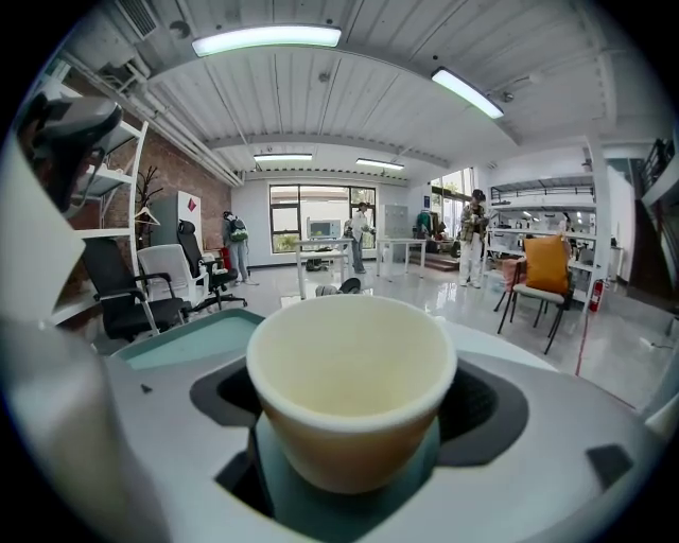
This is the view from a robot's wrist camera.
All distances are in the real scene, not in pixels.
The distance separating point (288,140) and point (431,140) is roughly 2.9 m.
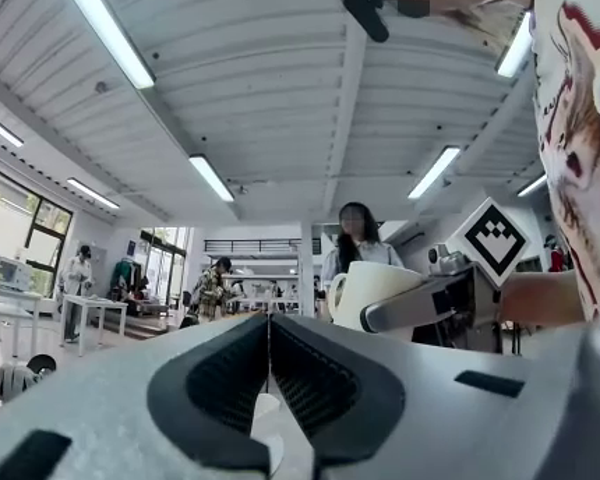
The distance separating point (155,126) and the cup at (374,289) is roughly 2.9 m.
